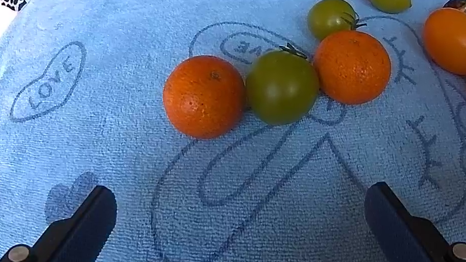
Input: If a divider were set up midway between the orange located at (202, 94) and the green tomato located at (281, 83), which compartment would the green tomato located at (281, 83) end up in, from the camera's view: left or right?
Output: Right.
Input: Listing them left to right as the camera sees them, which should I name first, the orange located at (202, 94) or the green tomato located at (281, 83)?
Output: The orange.
